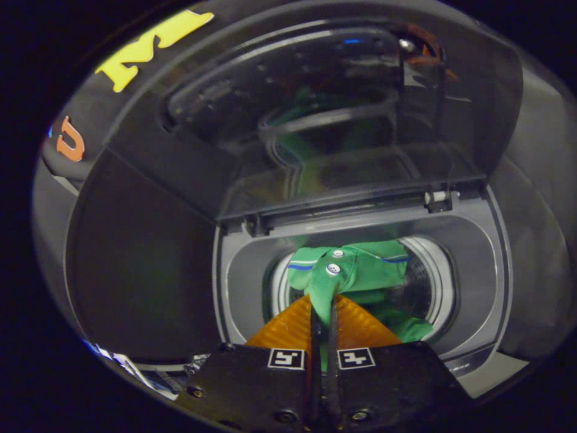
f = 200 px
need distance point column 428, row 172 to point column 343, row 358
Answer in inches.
Around 7.6 in.
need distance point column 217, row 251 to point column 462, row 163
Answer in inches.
Around 13.0 in.
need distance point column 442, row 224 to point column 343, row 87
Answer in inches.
Around 7.9 in.
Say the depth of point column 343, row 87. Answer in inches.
About 3.7 in.
